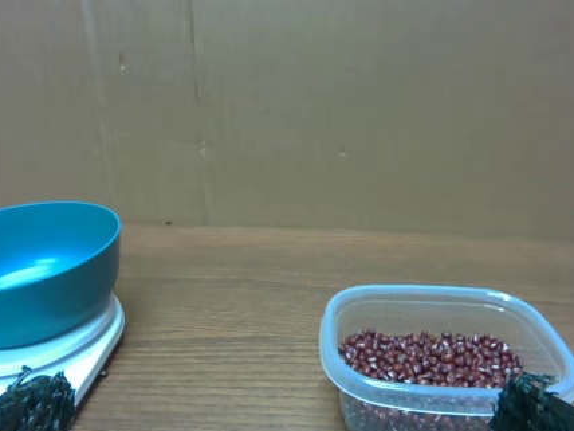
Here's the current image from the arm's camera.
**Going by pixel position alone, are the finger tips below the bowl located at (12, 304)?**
Yes.

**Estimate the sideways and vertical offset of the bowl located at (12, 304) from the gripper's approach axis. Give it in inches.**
Left 7.5 in, down 3.7 in.

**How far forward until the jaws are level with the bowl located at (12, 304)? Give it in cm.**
About 18.0 cm.

